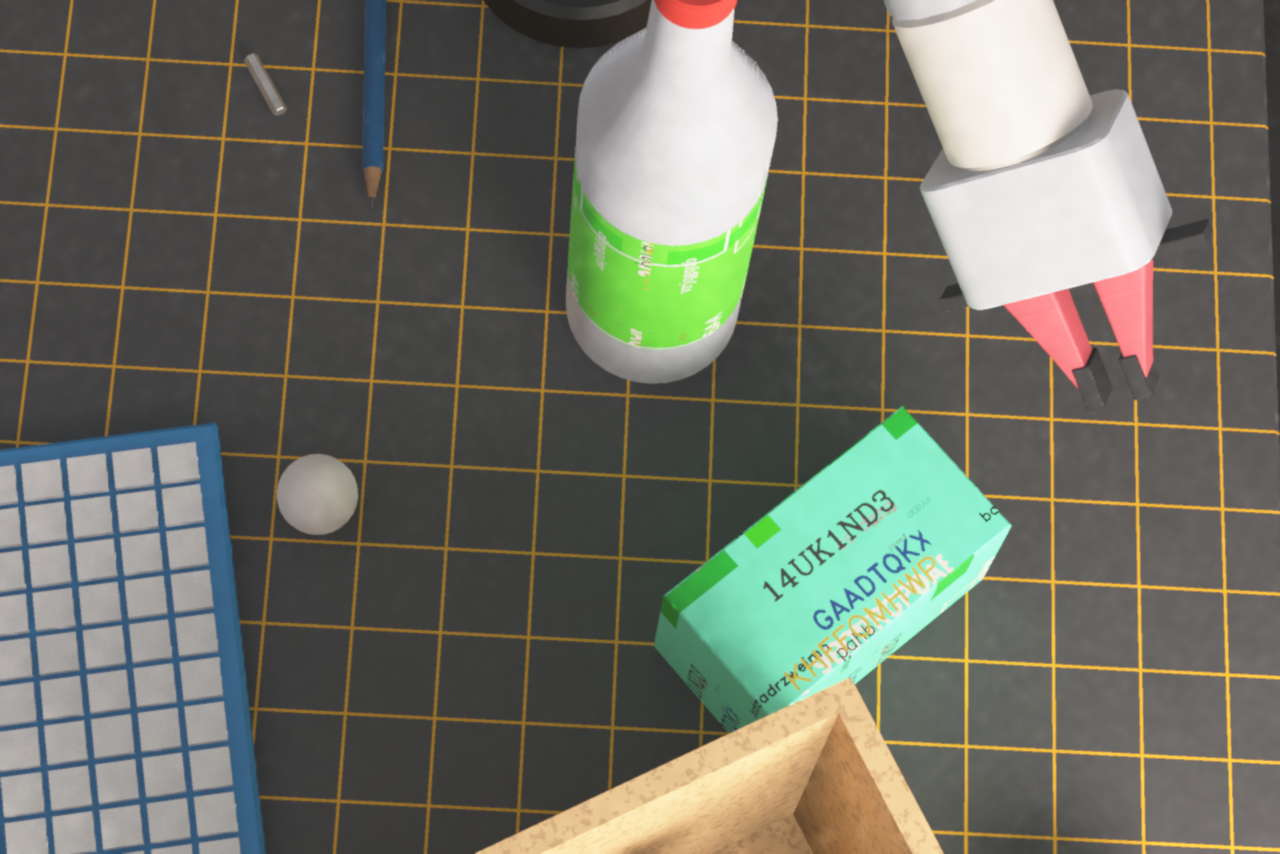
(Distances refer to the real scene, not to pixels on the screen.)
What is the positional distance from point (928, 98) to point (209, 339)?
343 millimetres

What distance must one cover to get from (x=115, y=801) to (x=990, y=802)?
0.360 m

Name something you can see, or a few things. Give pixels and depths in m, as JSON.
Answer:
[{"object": "ball", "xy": [317, 494], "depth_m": 1.210}]

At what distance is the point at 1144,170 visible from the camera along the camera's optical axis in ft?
3.718

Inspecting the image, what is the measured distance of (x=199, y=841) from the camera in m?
1.177

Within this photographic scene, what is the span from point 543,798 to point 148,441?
22.6 cm

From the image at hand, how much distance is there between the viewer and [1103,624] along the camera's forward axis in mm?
1242

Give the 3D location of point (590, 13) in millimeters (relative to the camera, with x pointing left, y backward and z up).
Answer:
(22, -1293, 184)

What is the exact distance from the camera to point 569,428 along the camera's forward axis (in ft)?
4.136

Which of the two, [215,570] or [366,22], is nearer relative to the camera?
[215,570]

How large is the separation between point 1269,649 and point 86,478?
506 millimetres

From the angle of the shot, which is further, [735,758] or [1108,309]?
[1108,309]

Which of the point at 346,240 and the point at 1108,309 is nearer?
the point at 1108,309

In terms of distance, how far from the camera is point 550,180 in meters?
1.301

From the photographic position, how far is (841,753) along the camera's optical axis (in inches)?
42.17

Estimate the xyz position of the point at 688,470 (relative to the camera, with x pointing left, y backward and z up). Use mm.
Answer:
(-21, -1257, -19)

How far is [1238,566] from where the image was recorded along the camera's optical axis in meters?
1.254

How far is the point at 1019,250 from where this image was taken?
1.128 metres
